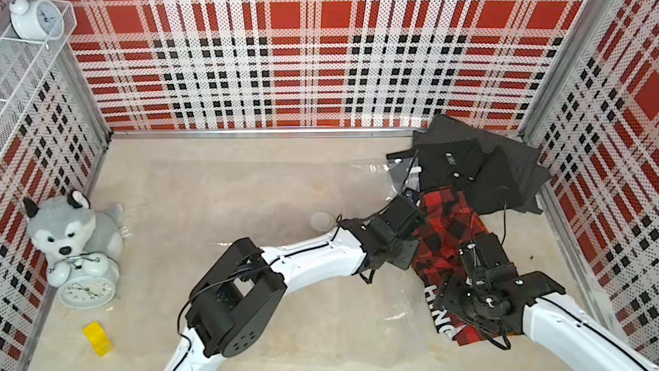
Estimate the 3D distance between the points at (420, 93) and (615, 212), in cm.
52.6
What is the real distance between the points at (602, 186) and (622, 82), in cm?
22.5
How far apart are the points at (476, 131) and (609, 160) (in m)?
0.34
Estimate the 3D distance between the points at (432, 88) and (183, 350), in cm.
92.3
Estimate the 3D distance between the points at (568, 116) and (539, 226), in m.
0.29
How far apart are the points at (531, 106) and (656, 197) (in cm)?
44.1
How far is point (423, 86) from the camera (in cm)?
119.6
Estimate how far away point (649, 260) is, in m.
0.85
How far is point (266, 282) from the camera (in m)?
0.54
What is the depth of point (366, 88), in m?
1.20
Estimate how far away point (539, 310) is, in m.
0.57
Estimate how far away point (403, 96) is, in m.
1.22
